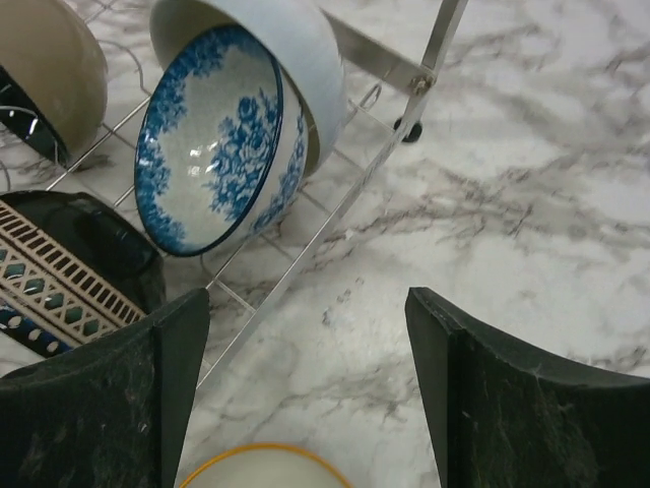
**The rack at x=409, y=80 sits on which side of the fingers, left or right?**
right

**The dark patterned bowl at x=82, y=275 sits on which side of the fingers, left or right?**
left

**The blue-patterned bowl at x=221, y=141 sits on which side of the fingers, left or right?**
left

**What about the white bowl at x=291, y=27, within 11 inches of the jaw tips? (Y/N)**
Y

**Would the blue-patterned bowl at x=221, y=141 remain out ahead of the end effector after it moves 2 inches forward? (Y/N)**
Y

